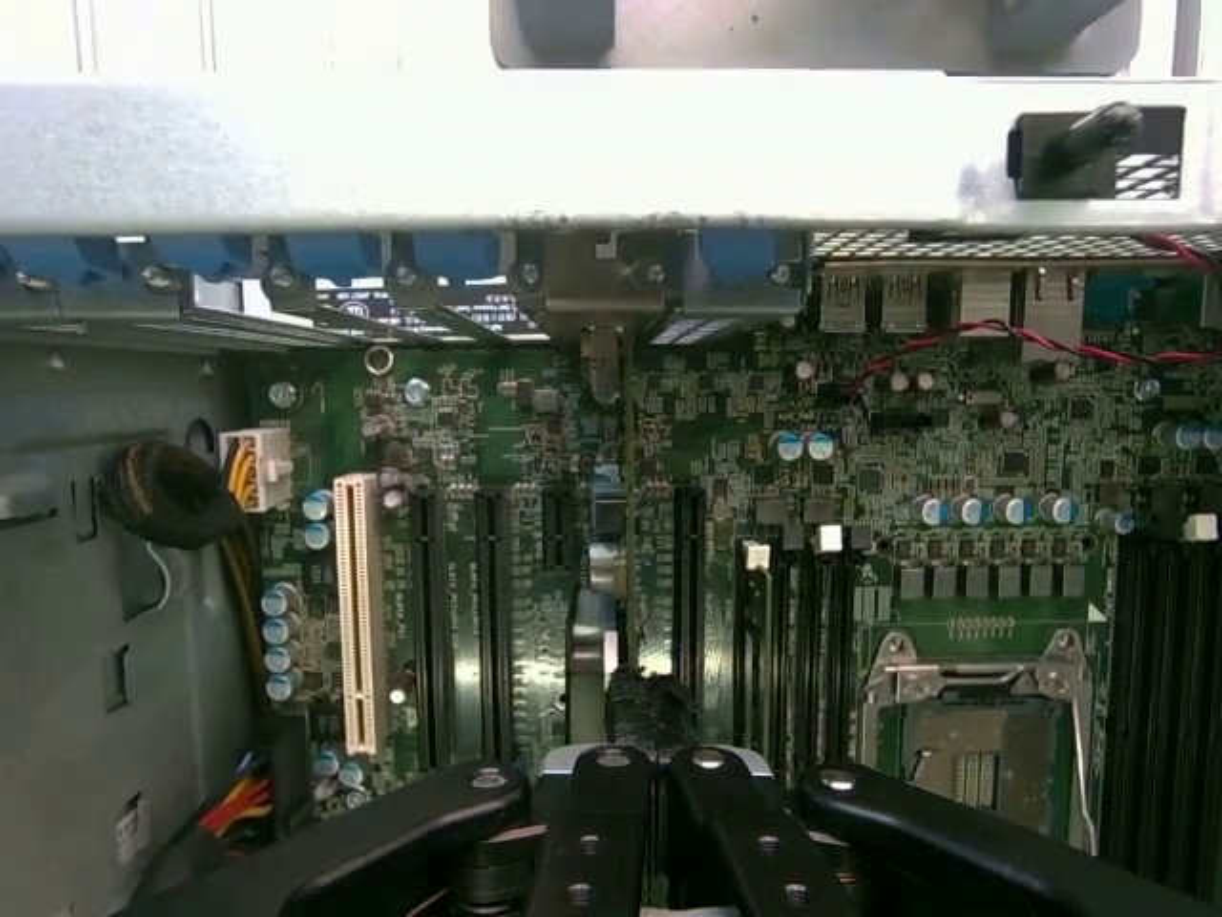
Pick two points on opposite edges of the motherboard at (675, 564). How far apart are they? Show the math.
Real size ≈ 27.7 cm
Edge pixels: (264, 568), (1123, 560)
Size in the image = √((1123 - 264)² + (568 - 560)²) = 859 px
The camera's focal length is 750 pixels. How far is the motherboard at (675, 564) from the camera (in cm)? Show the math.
Depth = focal length × real size / size in the image = 750 × 27.7 / 859 = 24.2 cm
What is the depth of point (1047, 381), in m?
0.232
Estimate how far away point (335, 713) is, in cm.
24.0
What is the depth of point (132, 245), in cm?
12.0
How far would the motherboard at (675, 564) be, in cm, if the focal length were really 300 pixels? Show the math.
Depth = focal length × real size / size in the image = 300 × 27.7 / 859 = 9.7 cm
